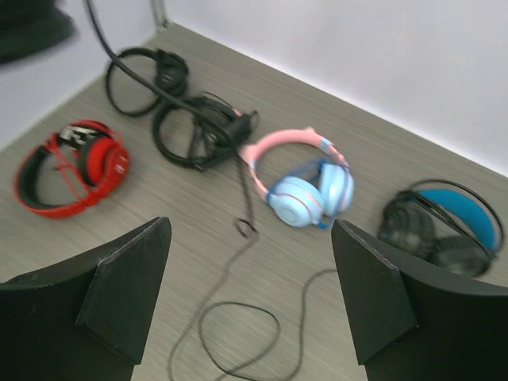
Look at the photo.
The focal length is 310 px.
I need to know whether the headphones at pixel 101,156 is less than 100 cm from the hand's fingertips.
Yes.
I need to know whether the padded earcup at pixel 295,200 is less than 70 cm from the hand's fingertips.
Yes.
